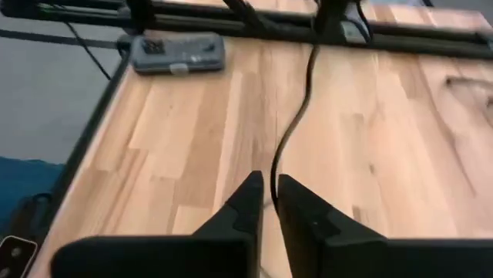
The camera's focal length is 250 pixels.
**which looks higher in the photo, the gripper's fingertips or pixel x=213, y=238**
The gripper's fingertips

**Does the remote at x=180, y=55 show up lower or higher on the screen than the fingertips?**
Higher

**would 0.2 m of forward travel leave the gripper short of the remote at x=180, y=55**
Yes

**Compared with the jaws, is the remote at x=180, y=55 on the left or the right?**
Left

